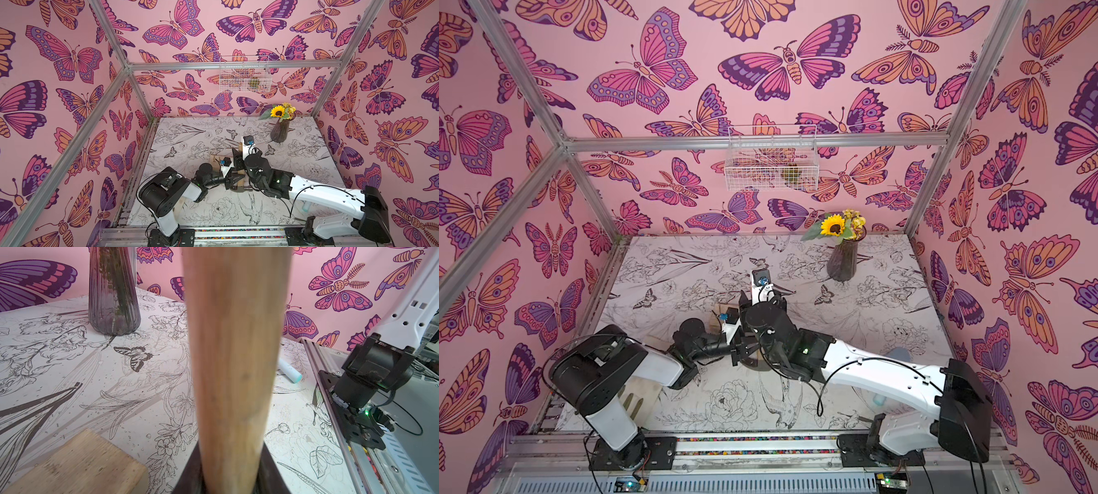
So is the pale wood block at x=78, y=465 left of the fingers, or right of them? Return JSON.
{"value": "left"}
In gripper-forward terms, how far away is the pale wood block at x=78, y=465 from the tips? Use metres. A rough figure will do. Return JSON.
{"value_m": 0.03}
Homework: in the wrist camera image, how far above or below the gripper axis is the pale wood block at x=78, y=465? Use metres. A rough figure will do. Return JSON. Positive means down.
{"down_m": 0.07}
